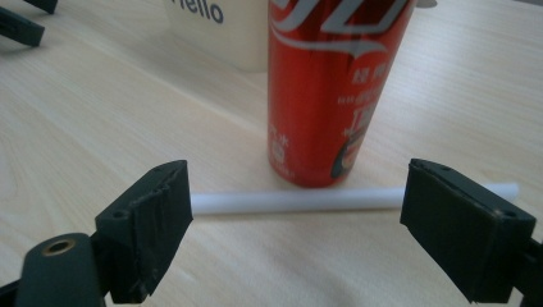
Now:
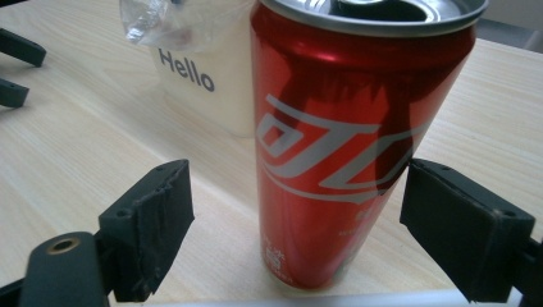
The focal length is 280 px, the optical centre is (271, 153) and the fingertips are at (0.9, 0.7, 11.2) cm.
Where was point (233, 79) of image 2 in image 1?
[242, 4]
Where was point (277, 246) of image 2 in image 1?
[282, 132]
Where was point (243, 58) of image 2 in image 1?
out of view
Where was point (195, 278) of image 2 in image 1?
[206, 178]
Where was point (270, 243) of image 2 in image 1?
[276, 132]
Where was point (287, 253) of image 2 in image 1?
[291, 140]
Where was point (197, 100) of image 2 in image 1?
[206, 36]
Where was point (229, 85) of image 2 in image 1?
[238, 10]
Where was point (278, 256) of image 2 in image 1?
[282, 144]
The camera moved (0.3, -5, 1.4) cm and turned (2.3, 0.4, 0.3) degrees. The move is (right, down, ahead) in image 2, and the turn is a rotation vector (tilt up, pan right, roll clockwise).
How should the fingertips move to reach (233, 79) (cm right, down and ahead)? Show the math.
In image 1: (242, 4)
Lens distortion: small
With the camera's turn undone = (242, 4) rotated by (-2.3, -0.4, -0.3) degrees = (240, 18)
Shift in y = 18 - 79 = -61 px
Pixels from centre = 18 - 153 = -135 px
Depth = (focal length · move down - pixels from centre · move ahead) / shift = (280 · (-5) - (-135) · 1.4) / (-61) = (-1400 - (-189)) / (-61) = -1211 / (-61) = 19.9 cm
Right of the camera = (x - centre x) · depth / focal length = (233 - 271) · 19.9 / 280 = -2.7 cm
Down from the camera = (y - centre y) · depth / focal length = (79 - 153) · 19.9 / 280 = -5.3 cm
From the fingertips = (right, down, depth) - fingertips = (-2.7, -5.3, 19.9) - (0.9, 0.7, 11.2) = (-3.6, -6.0, 8.7) cm
Between the fingers? no
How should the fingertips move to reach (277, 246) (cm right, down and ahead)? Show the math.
In image 1: (282, 132)
Lens distortion: small
With the camera's turn undone = (282, 132) rotated by (-2.3, -0.4, -0.3) degrees = (280, 143)
Shift in y = 143 - 246 = -103 px
Pixels from centre = 143 - 153 = -10 px
Depth = (focal length · move down - pixels from centre · move ahead) / shift = (280 · (-5) - (-10) · 1.4) / (-103) = (-1400 - (-14)) / (-103) = -1386 / (-103) = 13.5 cm
Right of the camera = (x - centre x) · depth / focal length = (277 - 271) · 13.5 / 280 = 0.3 cm
Down from the camera = (y - centre y) · depth / focal length = (246 - 153) · 13.5 / 280 = 4.5 cm
From the fingertips = (right, down, depth) - fingertips = (0.3, 4.5, 13.5) - (0.9, 0.7, 11.2) = (-0.6, 3.8, 2.3) cm
Between the fingers? no
